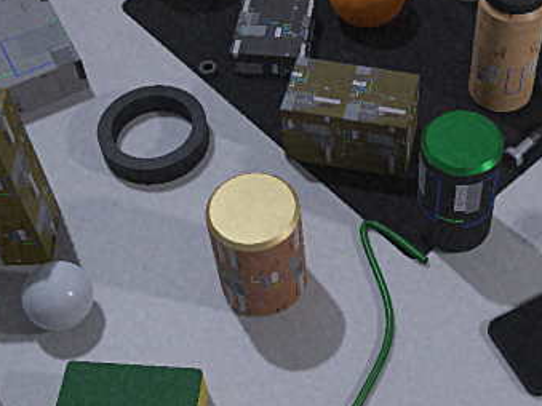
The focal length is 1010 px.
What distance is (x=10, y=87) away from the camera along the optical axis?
3.182 feet

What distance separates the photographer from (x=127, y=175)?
0.937 metres

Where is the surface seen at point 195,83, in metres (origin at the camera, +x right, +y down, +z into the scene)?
(-0.075, -0.119, 1.010)

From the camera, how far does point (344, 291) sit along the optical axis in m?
0.860

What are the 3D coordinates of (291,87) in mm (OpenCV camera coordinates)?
(19, -104, 899)

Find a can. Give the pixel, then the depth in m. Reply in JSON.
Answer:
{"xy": [458, 179], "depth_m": 0.780}

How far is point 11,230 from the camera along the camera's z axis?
2.814 ft

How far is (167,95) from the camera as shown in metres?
0.972

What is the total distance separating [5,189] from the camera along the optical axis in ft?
2.654

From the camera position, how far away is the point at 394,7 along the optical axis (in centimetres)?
99.5

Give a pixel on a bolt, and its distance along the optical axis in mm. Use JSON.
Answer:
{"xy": [526, 144], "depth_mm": 915}

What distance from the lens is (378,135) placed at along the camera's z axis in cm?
88.0
